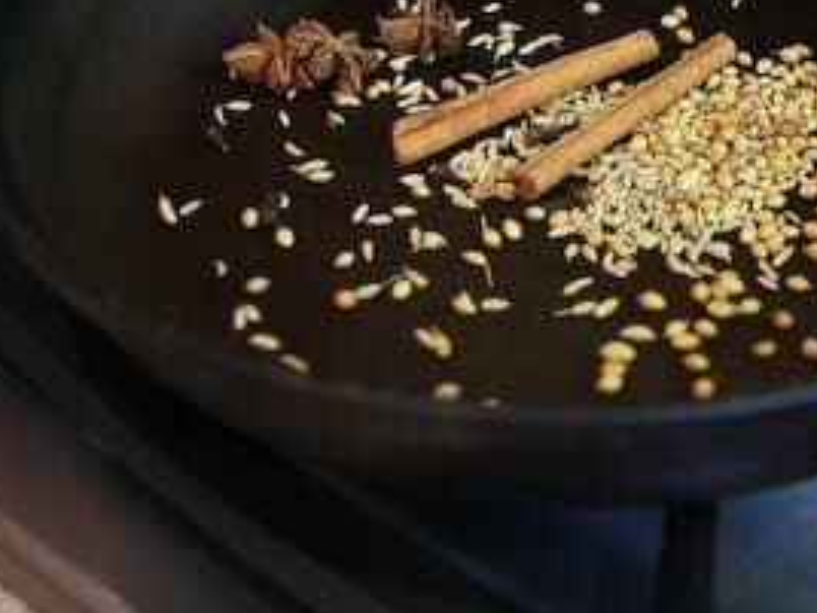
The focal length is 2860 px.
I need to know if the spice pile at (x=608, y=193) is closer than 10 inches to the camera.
No
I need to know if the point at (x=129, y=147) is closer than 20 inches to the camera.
No
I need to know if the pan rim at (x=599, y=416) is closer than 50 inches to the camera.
Yes
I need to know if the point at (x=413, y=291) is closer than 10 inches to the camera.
No
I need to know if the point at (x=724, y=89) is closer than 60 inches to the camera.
Yes
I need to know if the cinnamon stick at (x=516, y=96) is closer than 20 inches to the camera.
No
